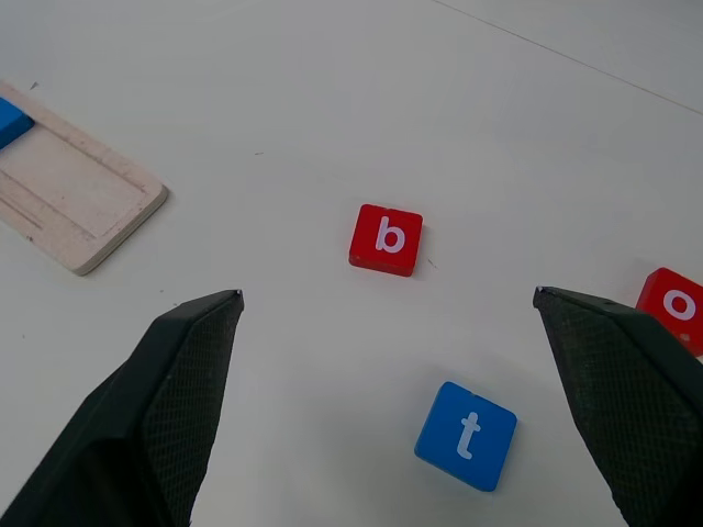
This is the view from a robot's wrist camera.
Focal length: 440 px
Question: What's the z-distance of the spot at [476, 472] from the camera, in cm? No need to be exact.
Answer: I'd estimate 16 centimetres.

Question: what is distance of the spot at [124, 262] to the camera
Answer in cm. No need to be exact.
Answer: Approximately 22 centimetres.

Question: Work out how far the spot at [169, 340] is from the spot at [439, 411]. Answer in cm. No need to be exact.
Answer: It comes to 12 centimetres.

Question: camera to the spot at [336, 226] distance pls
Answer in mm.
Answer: It's roughly 228 millimetres from the lens.

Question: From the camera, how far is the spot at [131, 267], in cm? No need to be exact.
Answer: About 22 centimetres.

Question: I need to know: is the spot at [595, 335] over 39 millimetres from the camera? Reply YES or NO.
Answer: YES.

